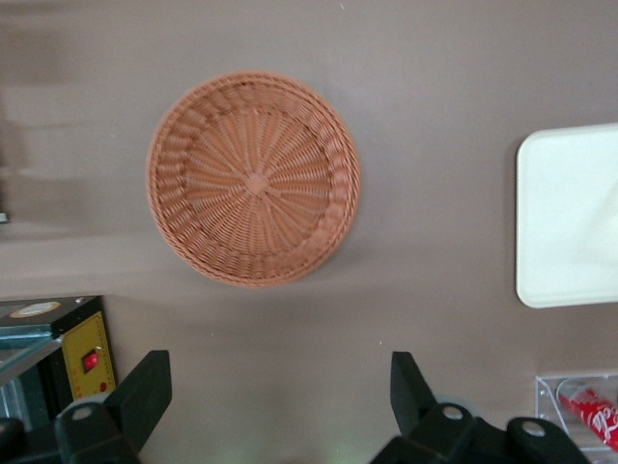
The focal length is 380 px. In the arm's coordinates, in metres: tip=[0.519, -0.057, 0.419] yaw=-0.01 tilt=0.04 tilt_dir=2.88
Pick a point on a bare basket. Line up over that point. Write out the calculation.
Bare basket: pixel (255, 177)
Going straight down, the gripper lands at: (313, 230)
Gap right in the image ≈ -0.085 m
Gap up in the image ≈ 0.079 m
Image right, in the arm's axes = (cos(yaw), sin(yaw)) = (cos(-0.01), sin(-0.01)) = (1.000, -0.010)
Image up, in the arm's axes = (-sin(yaw), cos(yaw)) = (0.010, 1.000)
Move = gap right × image right + gap up × image up = -0.085 × (1.000, -0.010) + 0.079 × (0.010, 1.000) = (-0.084, 0.080) m
Target = tip + move = (0.519, -0.057) + (-0.084, 0.080) = (0.435, 0.023) m
Distance to move = √((-0.084)² + 0.080²) = 0.116 m
Already lined up (within 0.02 m)? 0.116 ≥ 0.02, so no
